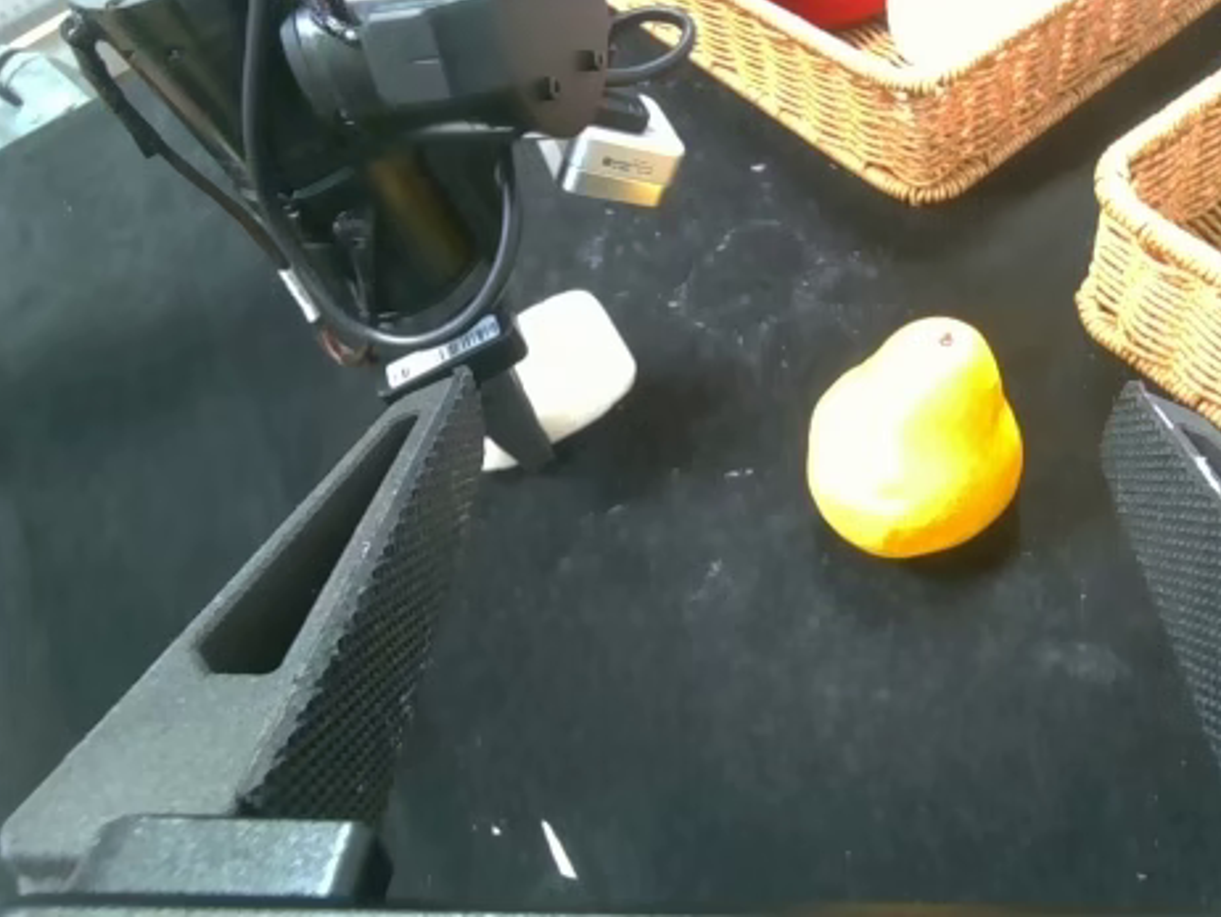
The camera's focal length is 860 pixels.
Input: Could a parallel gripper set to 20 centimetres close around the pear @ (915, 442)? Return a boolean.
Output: True
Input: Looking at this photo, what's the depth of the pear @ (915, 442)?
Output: The camera is 26.6 centimetres from the pear @ (915, 442).
